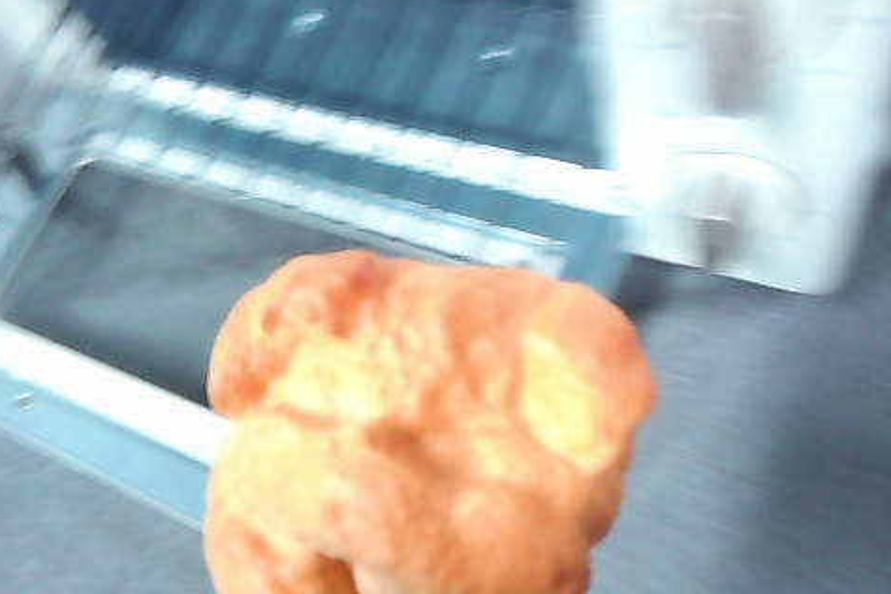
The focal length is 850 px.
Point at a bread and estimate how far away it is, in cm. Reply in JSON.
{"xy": [414, 484], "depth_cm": 8.3}
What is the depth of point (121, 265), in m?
0.430
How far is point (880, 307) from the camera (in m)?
0.312
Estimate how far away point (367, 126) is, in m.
0.378
